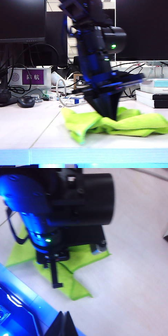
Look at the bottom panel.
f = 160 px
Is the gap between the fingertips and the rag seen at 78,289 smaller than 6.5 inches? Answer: no
